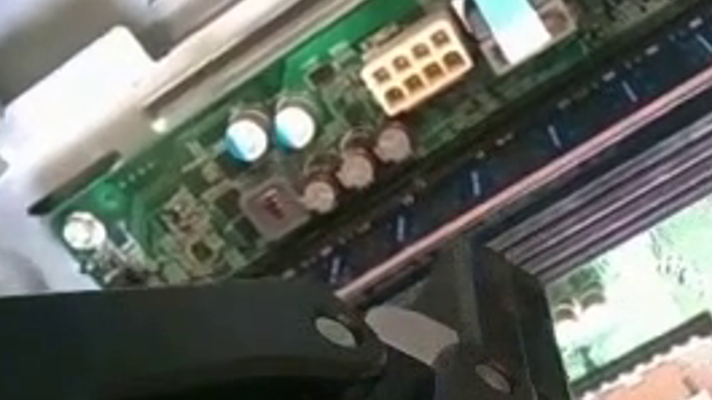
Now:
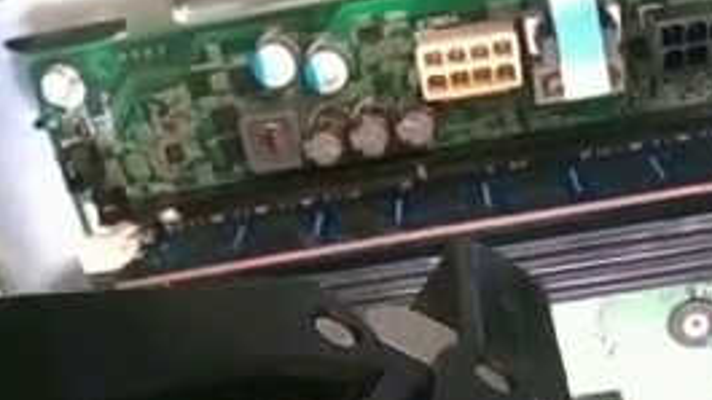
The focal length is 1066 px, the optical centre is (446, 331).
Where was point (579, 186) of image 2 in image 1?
[557, 140]
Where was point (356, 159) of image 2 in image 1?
[352, 195]
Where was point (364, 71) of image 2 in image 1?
[332, 110]
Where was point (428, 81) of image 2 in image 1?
[386, 98]
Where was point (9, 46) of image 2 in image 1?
[33, 213]
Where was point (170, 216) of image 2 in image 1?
hidden
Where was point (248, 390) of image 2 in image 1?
on the gripper
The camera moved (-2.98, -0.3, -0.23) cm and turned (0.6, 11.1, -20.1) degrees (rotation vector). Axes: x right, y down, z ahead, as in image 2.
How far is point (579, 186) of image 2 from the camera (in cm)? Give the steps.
Same point in image 1: (557, 140)
Lens distortion: small
With the camera's turn undone = (557, 140) rotated by (-0.6, -11.1, 20.1) degrees = (411, 166)
Disparity in x = 411 - 579 = -168 px
Pixels from centre = 411 - 446 = -35 px
Depth = (focal length · move right - pixels from centre · move ahead) / disparity = (1066 · (-2.98) - (-35) · (-0.23)) / (-168) = (-3176.68 - 8.05) / (-168) = -3184.73 / (-168) = 19.0 cm
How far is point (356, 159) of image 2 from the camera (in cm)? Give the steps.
Same point in image 1: (352, 195)
Lens distortion: small
With the camera's turn undone = (352, 195) rotated by (-0.6, -11.1, 20.1) degrees = (195, 141)
Disparity in x = 195 - 356 = -161 px
Pixels from centre = 195 - 446 = -251 px
Depth = (focal length · move right - pixels from centre · move ahead) / disparity = (1066 · (-2.98) - (-251) · (-0.23)) / (-161) = (-3176.68 - 57.73) / (-161) = -3234.41 / (-161) = 20.1 cm
